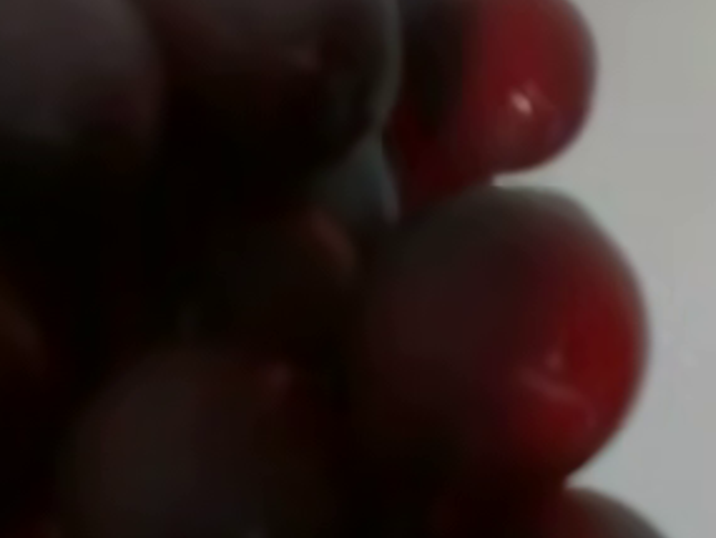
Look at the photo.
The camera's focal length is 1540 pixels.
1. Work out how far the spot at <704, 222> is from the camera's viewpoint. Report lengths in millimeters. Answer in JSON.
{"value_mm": 242}
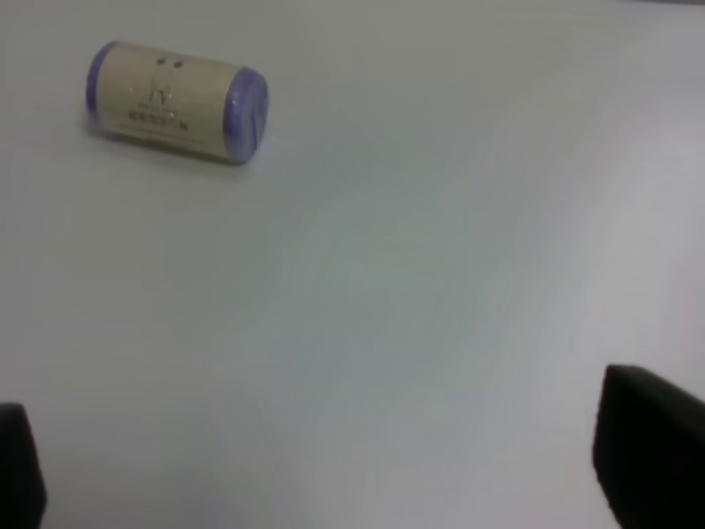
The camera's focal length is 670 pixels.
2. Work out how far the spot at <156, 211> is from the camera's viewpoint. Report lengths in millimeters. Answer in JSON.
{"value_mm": 463}
